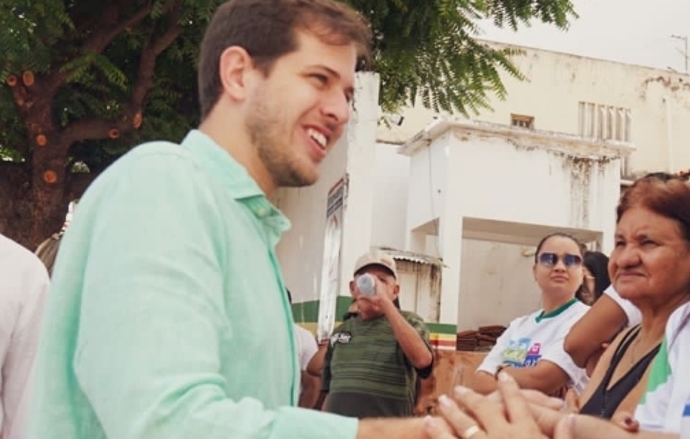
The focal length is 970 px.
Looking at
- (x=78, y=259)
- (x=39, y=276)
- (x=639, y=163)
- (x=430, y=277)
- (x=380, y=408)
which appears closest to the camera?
(x=78, y=259)

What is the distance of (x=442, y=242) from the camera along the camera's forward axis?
752 inches

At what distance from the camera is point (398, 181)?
873 inches

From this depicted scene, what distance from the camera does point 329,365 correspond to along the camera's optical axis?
5938 mm

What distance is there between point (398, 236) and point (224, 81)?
20.1 meters

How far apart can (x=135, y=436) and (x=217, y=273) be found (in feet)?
0.91

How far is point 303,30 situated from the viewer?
1.80 metres

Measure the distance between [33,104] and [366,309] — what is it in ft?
10.7

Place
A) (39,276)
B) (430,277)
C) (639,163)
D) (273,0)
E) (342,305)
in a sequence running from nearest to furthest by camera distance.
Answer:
(273,0)
(39,276)
(342,305)
(430,277)
(639,163)

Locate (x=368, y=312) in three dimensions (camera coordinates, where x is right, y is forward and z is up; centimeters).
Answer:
(14, 577, -55)

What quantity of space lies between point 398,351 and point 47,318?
4265 mm

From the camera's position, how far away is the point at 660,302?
9.77 ft

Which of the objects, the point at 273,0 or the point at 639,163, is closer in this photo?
the point at 273,0

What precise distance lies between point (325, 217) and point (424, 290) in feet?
30.5

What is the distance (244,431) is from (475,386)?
148 inches

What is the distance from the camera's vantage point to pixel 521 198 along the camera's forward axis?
1945 centimetres

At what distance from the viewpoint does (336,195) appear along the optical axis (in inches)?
333

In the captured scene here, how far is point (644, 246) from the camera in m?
3.05

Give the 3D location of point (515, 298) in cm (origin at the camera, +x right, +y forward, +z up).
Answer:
(396, 2234, -184)

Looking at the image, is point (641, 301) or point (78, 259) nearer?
point (78, 259)

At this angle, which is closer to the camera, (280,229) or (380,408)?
(280,229)

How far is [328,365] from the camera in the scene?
19.6 ft

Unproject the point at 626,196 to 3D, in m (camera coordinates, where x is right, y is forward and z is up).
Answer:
(0.97, 3.29, 0.08)
